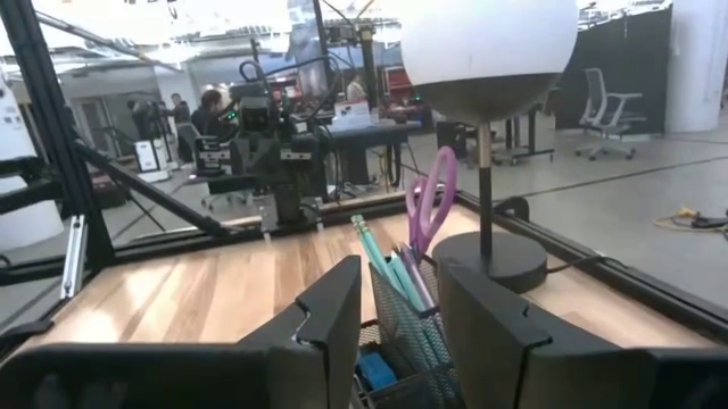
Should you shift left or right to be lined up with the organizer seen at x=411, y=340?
right
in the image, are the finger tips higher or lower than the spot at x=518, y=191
lower
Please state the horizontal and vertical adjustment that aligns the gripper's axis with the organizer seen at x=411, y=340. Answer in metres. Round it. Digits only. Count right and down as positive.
(0.03, 0.15)
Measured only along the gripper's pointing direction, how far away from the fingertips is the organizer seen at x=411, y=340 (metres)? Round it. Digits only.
0.14
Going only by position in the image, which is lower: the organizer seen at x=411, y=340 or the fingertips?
the organizer seen at x=411, y=340
